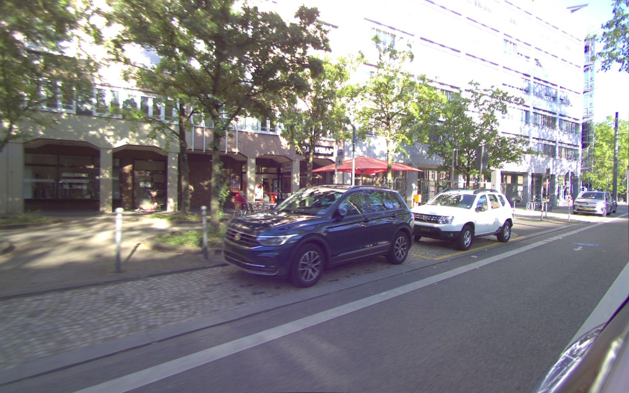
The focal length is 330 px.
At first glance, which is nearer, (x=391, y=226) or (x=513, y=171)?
(x=391, y=226)

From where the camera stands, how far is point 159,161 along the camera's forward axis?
24.8 meters

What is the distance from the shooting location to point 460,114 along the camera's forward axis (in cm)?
2243

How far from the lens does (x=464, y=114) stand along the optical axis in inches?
937

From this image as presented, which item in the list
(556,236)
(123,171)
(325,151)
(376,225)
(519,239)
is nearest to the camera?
(376,225)

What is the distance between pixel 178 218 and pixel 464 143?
716 inches

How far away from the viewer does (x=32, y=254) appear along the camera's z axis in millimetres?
6643

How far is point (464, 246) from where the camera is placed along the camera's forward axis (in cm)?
875

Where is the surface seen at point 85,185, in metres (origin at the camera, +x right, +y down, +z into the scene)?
(-12.93, -0.37, 18.74)

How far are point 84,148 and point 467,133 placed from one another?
24.0 meters

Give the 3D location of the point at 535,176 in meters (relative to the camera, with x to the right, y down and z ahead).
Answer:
(28.38, -2.02, 41.00)

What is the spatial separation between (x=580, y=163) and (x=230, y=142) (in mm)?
44574

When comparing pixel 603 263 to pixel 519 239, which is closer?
pixel 603 263

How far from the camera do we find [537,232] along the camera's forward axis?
12753 mm

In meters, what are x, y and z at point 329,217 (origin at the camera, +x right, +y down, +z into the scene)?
(0.33, 0.40, 5.57)

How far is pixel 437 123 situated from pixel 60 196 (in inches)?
961

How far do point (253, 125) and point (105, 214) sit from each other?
9.43m

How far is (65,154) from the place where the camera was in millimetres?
17742

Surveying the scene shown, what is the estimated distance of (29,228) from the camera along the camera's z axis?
34.3 feet

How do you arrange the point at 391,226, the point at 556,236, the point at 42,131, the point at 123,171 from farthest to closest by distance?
1. the point at 123,171
2. the point at 42,131
3. the point at 556,236
4. the point at 391,226

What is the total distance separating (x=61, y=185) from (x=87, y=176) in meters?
4.49

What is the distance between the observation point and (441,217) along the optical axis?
344 inches

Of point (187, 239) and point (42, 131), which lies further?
point (42, 131)
